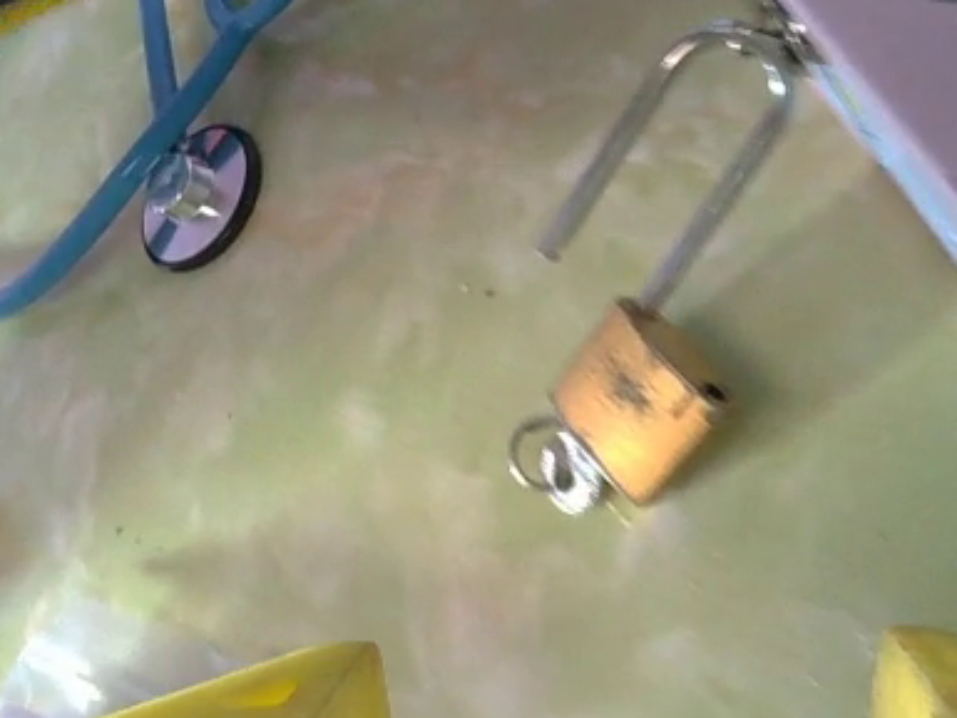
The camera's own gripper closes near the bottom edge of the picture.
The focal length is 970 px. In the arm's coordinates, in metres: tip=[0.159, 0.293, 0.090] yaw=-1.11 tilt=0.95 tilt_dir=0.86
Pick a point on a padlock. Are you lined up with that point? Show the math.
Padlock: at (635, 398)
Going straight down, the gripper lands at: (861, 697)
Offset right in the picture ≈ -0.030 m
Offset up in the picture ≈ 0.052 m
Picture right, in the arm's axes = (cos(yaw), sin(yaw)) = (cos(-1.11), sin(-1.11)) = (0.445, -0.896)
Picture up, in the arm's axes = (-sin(yaw), cos(yaw)) = (0.896, 0.445)
Move = offset right × picture right + offset up × picture up = -0.030 × (0.445, -0.896) + 0.052 × (0.896, 0.445) = (0.033, 0.050) m
Target = tip + move = (0.159, 0.293) + (0.033, 0.050) = (0.192, 0.343) m
Length of the move = √(0.033² + 0.050²) = 0.060 m
Lined up (within 0.02 m)? 0.060 ≥ 0.02, so no
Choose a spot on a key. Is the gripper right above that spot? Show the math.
Key: at (553, 465)
Going straight down, the gripper lands at: (861, 697)
Offset right in the picture ≈ -0.057 m
Offset up in the picture ≈ 0.046 m
Picture right, in the arm's axes = (cos(yaw), sin(yaw)) = (cos(-1.11), sin(-1.11)) = (0.445, -0.896)
Picture up, in the arm's axes = (-sin(yaw), cos(yaw)) = (0.896, 0.445)
Move = offset right × picture right + offset up × picture up = -0.057 × (0.445, -0.896) + 0.046 × (0.896, 0.445) = (0.016, 0.072) m
Target = tip + move = (0.159, 0.293) + (0.016, 0.072) = (0.175, 0.365) m
Length of the move = √(0.016² + 0.072²) = 0.074 m
Lined up (within 0.02 m)? 0.074 ≥ 0.02, so no
